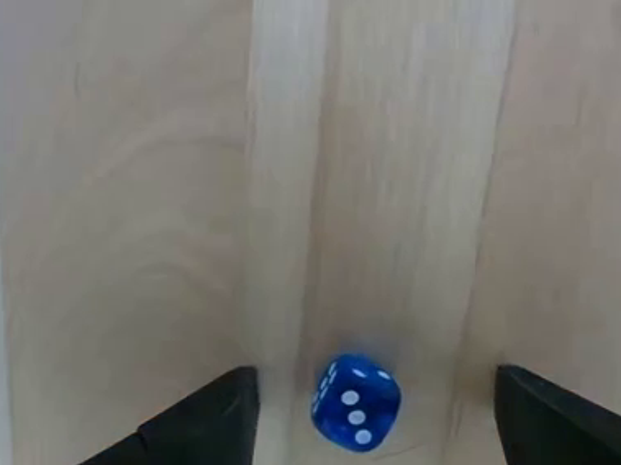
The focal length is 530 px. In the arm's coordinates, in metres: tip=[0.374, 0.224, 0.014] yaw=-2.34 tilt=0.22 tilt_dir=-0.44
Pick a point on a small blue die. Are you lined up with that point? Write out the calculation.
Small blue die: pixel (356, 403)
Spot straight below the gripper: (371, 389)
Gap right in the image ≈ -0.003 m
Gap up in the image ≈ 0.000 m
Image right, in the arm's axes = (cos(yaw), sin(yaw)) = (cos(-2.34), sin(-2.34)) = (-0.696, -0.718)
Image up, in the arm's axes = (-sin(yaw), cos(yaw)) = (0.718, -0.696)
Move = gap right × image right + gap up × image up = -0.003 × (-0.696, -0.718) + 0.000 × (0.718, -0.696) = (0.002, 0.002) m
Goal = tip + move = (0.374, 0.224) + (0.002, 0.002) = (0.376, 0.226) m
Distance to move = √(0.002² + 0.002²) = 0.003 m
Lined up (within 0.02 m)? 0.003 < 0.02, so yes
